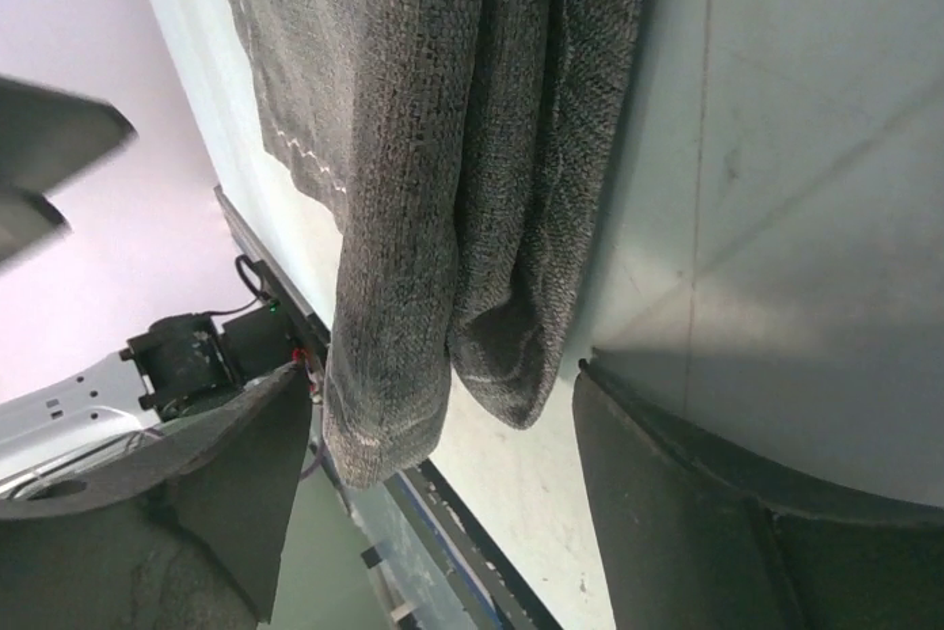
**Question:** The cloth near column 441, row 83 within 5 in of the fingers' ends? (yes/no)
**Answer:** Yes

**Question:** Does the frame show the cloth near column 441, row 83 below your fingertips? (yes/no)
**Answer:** No

